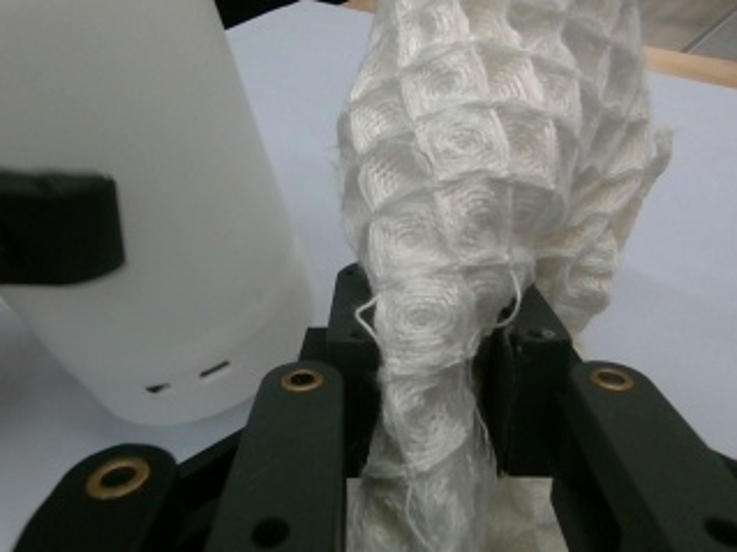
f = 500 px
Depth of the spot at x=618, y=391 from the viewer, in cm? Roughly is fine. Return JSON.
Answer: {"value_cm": 7}
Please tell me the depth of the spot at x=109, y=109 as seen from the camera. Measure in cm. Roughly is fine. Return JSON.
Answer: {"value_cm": 10}
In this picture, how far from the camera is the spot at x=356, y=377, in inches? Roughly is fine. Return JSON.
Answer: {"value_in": 3}
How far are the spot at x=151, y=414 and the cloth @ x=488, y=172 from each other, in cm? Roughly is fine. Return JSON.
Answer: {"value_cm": 15}
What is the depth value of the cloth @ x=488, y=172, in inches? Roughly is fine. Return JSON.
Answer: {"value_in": 3}
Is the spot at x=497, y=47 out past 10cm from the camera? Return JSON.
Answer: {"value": false}
